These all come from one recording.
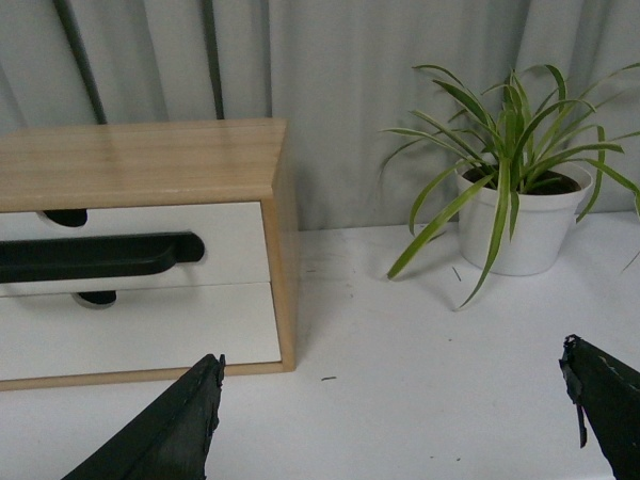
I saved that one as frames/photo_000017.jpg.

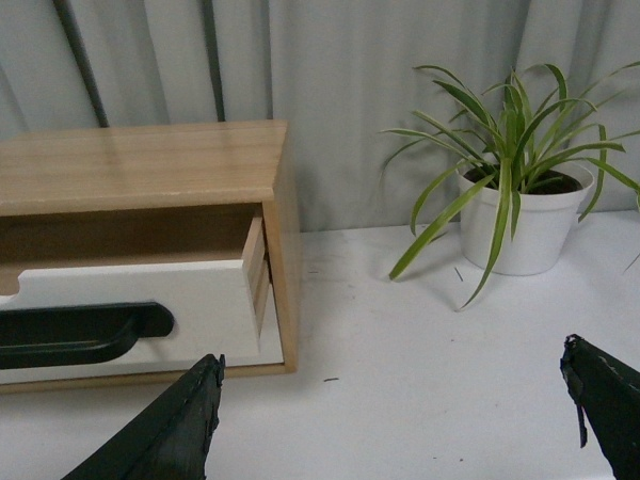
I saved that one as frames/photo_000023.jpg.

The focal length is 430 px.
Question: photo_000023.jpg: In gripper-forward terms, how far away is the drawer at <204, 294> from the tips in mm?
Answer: Looks like 152 mm.

